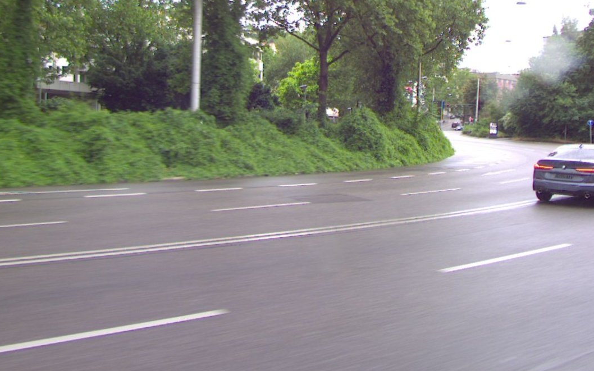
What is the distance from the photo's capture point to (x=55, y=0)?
157 ft

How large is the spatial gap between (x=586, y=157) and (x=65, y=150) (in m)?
14.7

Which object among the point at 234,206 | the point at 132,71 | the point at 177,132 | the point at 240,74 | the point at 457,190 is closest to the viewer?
the point at 234,206

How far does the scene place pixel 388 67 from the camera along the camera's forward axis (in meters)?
38.7

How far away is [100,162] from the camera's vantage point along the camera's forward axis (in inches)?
702

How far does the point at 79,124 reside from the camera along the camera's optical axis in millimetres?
18617

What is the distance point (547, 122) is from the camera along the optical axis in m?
79.2

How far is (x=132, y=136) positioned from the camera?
19882 millimetres

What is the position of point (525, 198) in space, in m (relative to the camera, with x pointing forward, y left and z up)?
(13.50, -5.50, -0.28)

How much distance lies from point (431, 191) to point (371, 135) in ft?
44.4

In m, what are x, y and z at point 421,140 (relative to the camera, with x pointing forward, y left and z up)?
(35.37, -7.97, 2.82)

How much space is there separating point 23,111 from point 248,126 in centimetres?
905

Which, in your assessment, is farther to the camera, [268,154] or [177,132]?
[268,154]

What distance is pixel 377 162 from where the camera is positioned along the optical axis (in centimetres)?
2803

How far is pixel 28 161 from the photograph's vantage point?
17.0m

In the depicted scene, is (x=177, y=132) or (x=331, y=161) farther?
(x=331, y=161)

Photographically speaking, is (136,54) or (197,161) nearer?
(197,161)

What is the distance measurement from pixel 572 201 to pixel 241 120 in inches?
552

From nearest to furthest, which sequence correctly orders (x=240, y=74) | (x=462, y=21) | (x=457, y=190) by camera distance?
(x=457, y=190), (x=240, y=74), (x=462, y=21)

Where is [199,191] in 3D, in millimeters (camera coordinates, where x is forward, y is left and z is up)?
(14206, 2501, -143)

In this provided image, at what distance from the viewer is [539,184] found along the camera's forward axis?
12.7m

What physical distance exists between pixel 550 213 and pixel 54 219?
10255mm

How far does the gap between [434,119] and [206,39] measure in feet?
69.1
